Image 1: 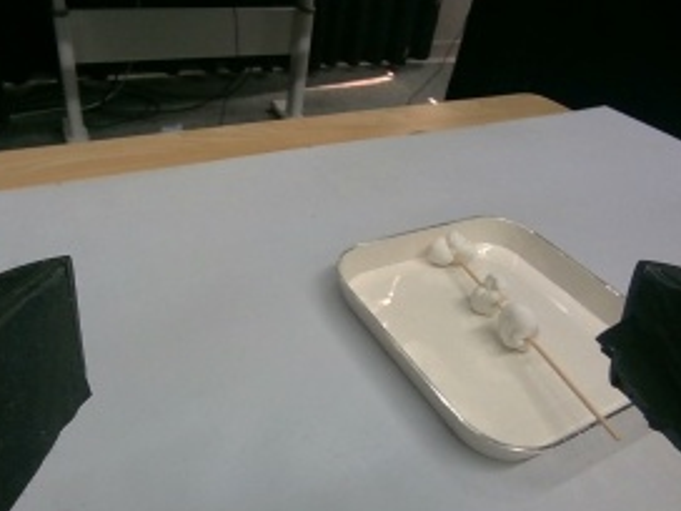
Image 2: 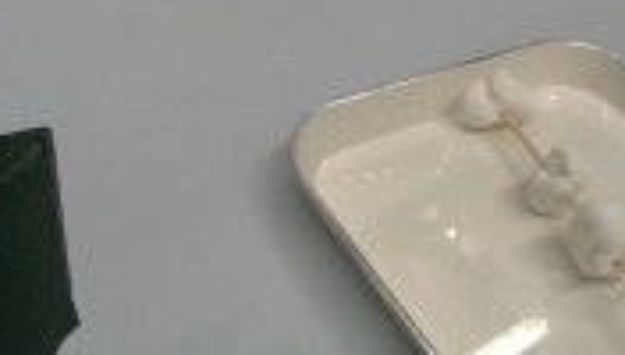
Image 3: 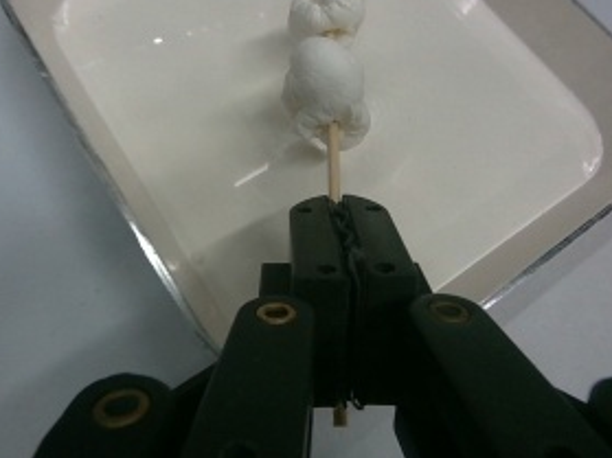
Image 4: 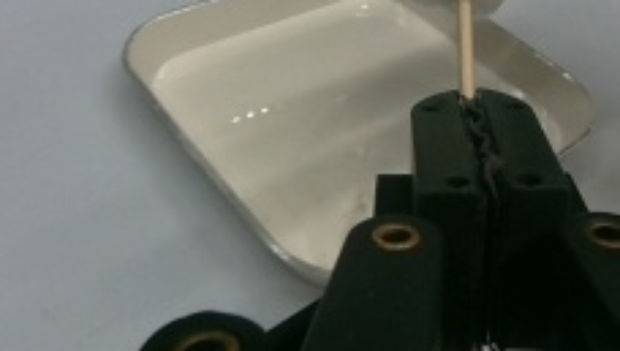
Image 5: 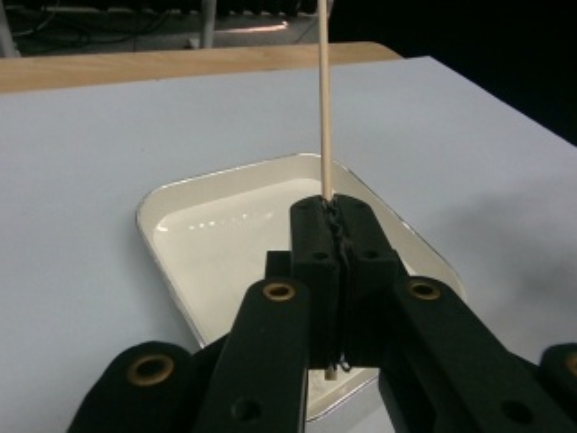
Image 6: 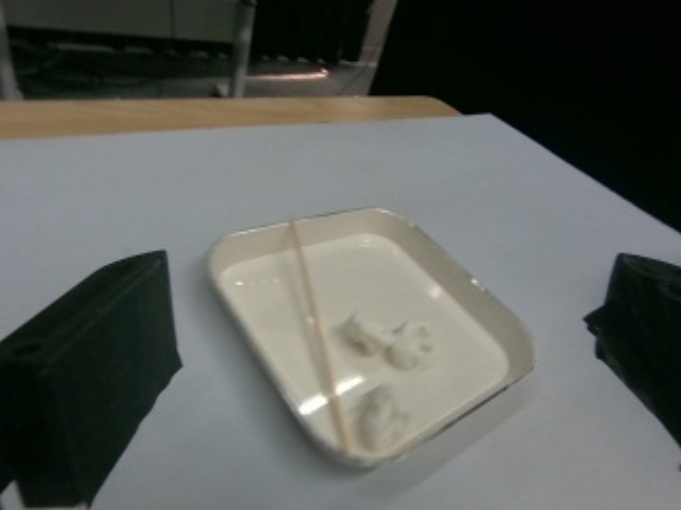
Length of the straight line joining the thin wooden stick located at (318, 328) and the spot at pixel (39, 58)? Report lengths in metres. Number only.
1.897
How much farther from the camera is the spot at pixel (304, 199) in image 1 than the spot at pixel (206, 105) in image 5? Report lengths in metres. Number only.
0.059
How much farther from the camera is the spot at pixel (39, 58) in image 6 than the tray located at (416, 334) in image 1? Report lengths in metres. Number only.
1.339
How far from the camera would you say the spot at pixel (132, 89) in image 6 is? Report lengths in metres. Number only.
1.703
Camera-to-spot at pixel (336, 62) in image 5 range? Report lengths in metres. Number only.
0.493
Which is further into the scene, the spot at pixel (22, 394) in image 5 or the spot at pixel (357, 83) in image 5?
spot at pixel (357, 83) in image 5
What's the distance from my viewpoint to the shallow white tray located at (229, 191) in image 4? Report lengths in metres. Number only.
0.196
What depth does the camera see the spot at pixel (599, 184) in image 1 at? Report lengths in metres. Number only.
0.486
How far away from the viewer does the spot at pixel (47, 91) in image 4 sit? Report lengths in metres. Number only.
0.249
